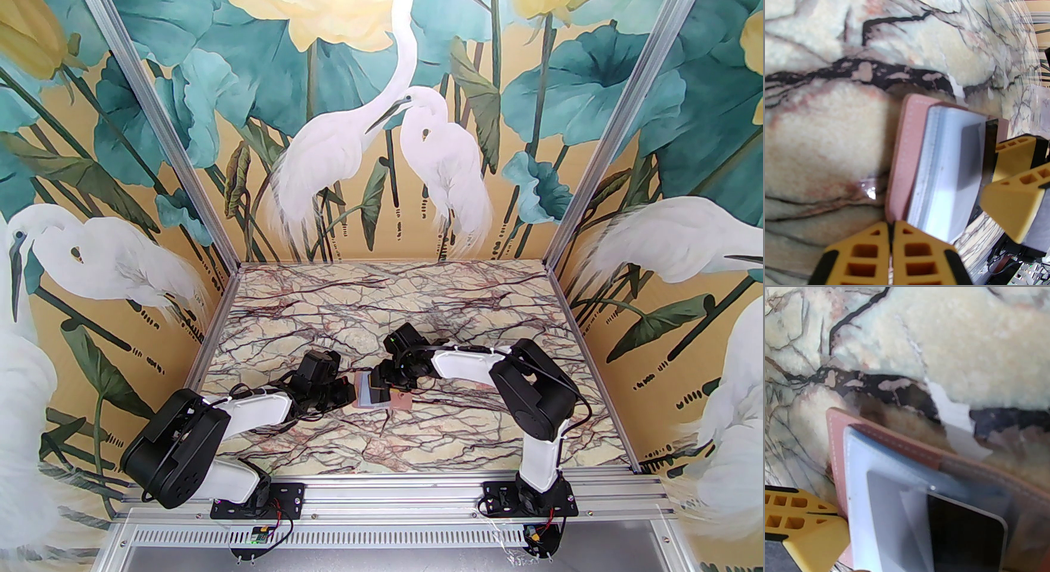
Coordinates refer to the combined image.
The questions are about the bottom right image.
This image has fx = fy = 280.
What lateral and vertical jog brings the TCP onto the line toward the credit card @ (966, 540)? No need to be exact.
right: 1 cm, up: 2 cm
